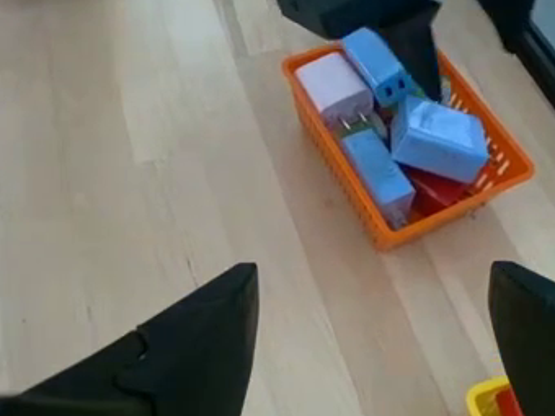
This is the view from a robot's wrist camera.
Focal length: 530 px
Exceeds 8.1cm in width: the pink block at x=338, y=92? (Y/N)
N
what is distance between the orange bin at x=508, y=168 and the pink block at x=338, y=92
12cm
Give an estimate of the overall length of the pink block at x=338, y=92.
5cm
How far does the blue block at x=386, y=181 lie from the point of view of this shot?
34cm
